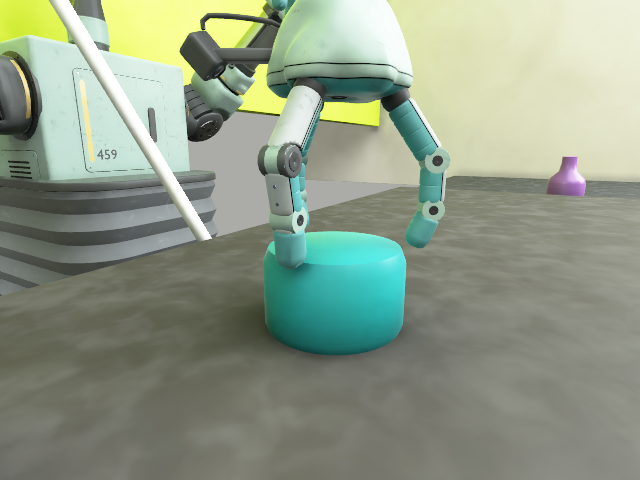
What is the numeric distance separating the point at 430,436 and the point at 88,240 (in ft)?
1.875

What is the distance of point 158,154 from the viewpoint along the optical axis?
20.83 inches

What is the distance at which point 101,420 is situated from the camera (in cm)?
19.0

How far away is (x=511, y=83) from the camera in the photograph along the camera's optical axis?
182.8cm

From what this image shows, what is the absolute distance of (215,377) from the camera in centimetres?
22.5

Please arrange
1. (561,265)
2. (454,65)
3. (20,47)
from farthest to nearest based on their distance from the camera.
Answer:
(454,65) > (20,47) > (561,265)

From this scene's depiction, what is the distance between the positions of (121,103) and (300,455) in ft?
1.630

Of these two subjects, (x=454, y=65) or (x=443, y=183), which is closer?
(x=443, y=183)

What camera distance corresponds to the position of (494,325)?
290mm

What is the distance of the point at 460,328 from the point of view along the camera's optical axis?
0.286 meters

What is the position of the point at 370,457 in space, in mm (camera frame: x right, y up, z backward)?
(22, -94, -167)

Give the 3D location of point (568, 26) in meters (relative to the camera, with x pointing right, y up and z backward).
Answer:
(1.077, 0.926, -1.680)

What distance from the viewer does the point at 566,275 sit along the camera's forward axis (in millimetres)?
403

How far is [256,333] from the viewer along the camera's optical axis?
0.278 meters

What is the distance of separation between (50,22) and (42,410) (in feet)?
2.676

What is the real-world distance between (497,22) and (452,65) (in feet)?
0.832

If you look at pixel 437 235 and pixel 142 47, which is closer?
pixel 437 235

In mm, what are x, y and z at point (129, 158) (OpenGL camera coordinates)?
(-339, 145, -689)

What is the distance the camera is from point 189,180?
69.2cm

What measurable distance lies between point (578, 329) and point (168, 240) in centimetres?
60.4

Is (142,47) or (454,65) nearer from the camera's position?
(142,47)

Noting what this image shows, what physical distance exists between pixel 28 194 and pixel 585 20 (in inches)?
82.02

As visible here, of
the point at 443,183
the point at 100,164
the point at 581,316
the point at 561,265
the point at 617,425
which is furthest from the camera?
the point at 100,164
